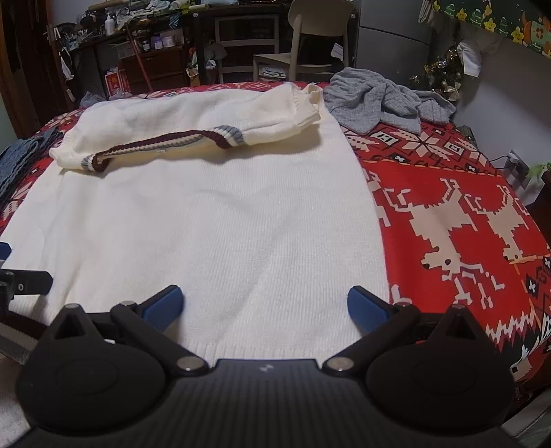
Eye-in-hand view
Determine the distance from the cream knit sweater located at (214,220) to the chair located at (322,20). (in inches) Number only.
40.8
The crumpled grey garment located at (382,100): how much farther than the cream knit sweater located at (214,220), in inches? Number only.
6.0
Camera-to-red blanket located at (464,220) range, in inches? Number only.
7.8
For the log: distance between the crumpled grey garment located at (382,100) and the spot at (343,61), in inches? Number only.
34.6
Where along the depth axis is the spot at (156,154), counting from the camera, in inches? Number only.
10.5
What's the range from the camera to the spot at (292,189), in inches? Number only.
8.4
